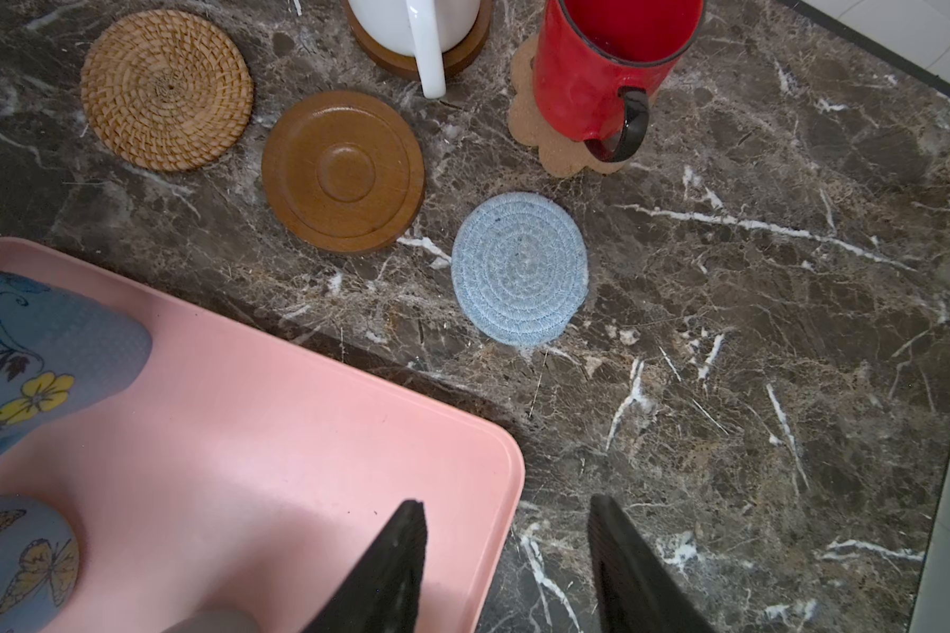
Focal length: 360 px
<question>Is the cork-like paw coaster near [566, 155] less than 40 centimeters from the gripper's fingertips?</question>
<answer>yes</answer>
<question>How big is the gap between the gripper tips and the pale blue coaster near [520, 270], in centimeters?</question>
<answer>19.0 centimeters</answer>
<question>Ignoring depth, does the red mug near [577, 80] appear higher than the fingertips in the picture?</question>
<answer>yes</answer>
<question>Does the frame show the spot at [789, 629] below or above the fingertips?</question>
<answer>below</answer>
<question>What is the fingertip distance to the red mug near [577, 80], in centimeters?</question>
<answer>22.1 centimeters</answer>
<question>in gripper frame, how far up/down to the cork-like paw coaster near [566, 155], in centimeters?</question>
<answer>up 6.7 centimeters</answer>
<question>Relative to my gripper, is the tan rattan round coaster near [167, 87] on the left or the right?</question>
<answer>left</answer>
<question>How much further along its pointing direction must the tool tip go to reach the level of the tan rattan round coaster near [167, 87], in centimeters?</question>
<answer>22.7 centimeters</answer>
